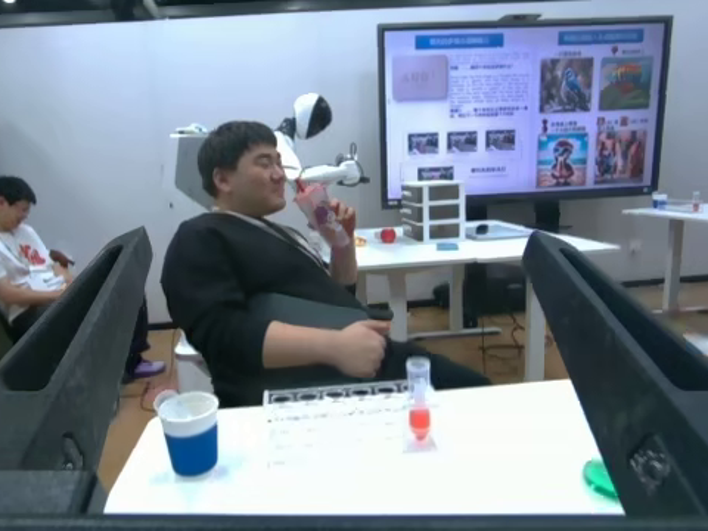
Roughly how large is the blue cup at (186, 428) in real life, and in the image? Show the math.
Actual size ~ 9.9 cm
Edge pixels: (186, 394), (186, 475)
Apparent size = 475 - 394 = 81 px
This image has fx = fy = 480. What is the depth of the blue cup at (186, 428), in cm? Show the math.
Distance from the camera = focal length * actual size / apparent size = 480 * 9.9 / 81 = 58.7 cm
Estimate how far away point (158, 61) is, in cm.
328.1
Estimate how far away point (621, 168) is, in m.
3.17
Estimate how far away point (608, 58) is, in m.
3.00
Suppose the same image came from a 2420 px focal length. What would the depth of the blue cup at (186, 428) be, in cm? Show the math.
Distance from the camera = focal length * actual size / apparent size = 2420 * 9.9 / 81 = 295.8 cm
